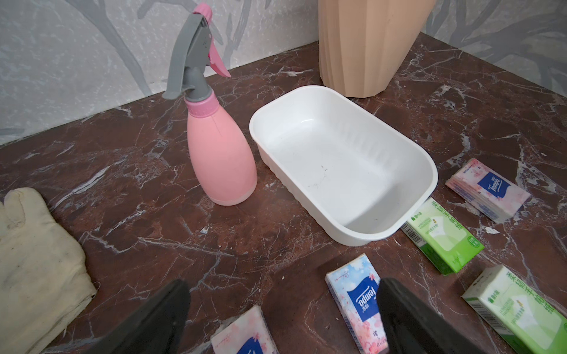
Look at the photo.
To get my fingers lined up with the cream glove @ (48, 290), which way and how far do I move sideways? No need to be exact. Use a full sentence.
=> The lateral shift required before the jaws line up with the cream glove @ (48, 290) is 11 in to the left.
To get my fingers lined up with the green packet @ (441, 237), which way and how far do I move sideways? No need to be exact. Use a full sentence.
=> The lateral shift required before the jaws line up with the green packet @ (441, 237) is 7 in to the right.
To get my fingers lined up with the box @ (353, 282), which way and how far do I move sideways? No need to be exact. Use a full sentence.
=> The lateral shift required before the jaws line up with the box @ (353, 282) is 3 in to the right.
